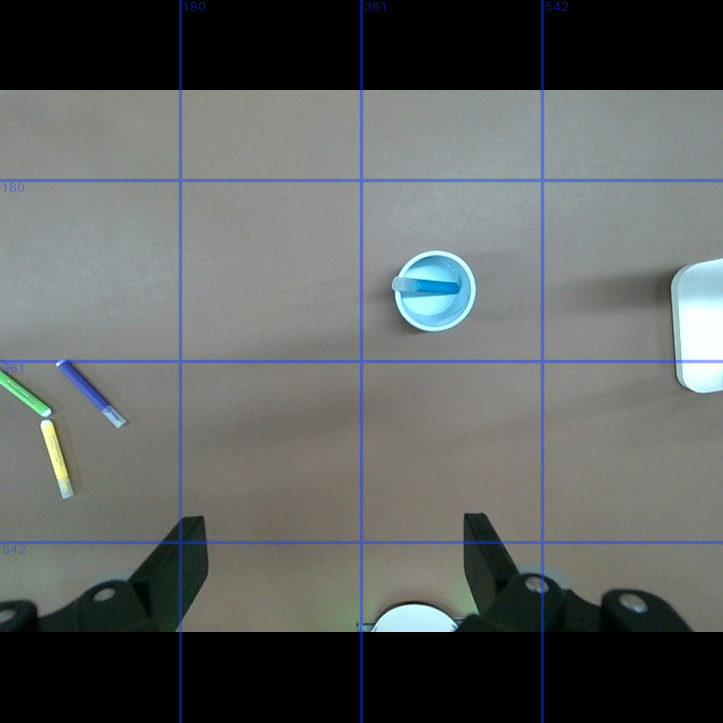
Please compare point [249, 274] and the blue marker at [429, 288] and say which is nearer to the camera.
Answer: blue marker at [429, 288]
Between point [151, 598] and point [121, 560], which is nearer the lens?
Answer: point [151, 598]
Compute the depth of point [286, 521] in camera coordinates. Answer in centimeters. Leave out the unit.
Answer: 68.5
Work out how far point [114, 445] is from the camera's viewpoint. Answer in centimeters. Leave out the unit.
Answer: 68.5
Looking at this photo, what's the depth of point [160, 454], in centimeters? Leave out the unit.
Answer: 68.1
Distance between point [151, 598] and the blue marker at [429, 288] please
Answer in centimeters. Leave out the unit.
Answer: 45.5
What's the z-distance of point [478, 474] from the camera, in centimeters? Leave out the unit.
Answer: 63.7
